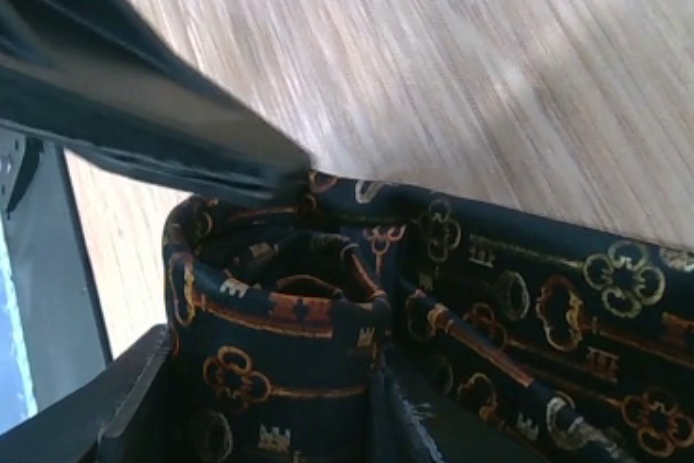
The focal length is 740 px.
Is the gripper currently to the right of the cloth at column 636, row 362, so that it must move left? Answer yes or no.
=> No
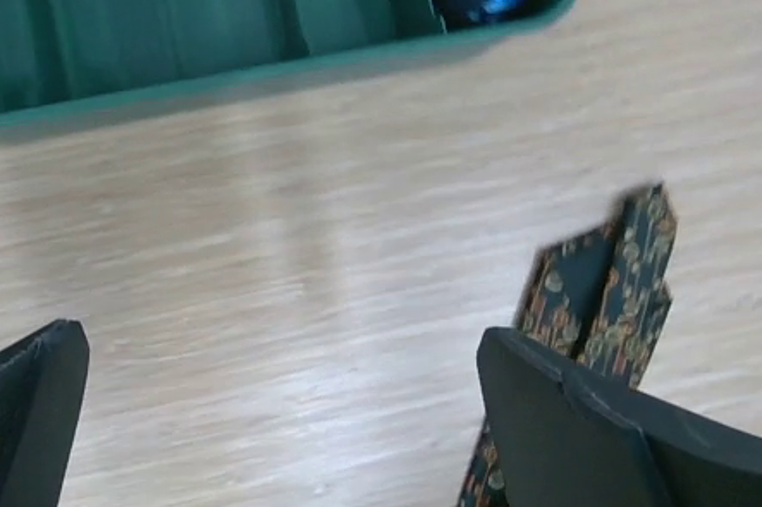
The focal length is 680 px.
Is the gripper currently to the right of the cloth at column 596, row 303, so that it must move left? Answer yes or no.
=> No
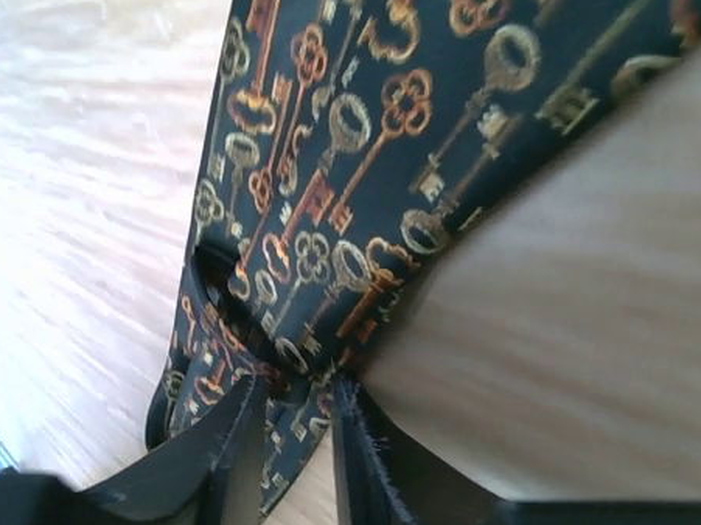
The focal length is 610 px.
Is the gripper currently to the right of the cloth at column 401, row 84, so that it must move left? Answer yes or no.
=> No
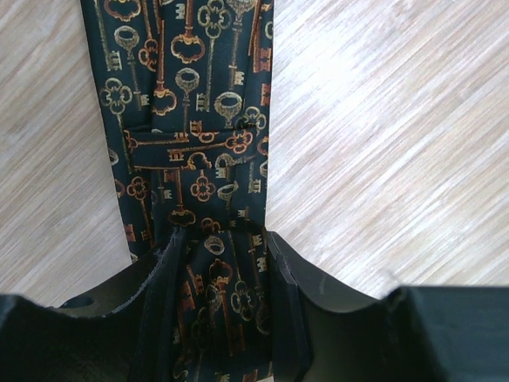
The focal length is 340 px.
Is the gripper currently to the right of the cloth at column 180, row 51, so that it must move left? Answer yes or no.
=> Yes
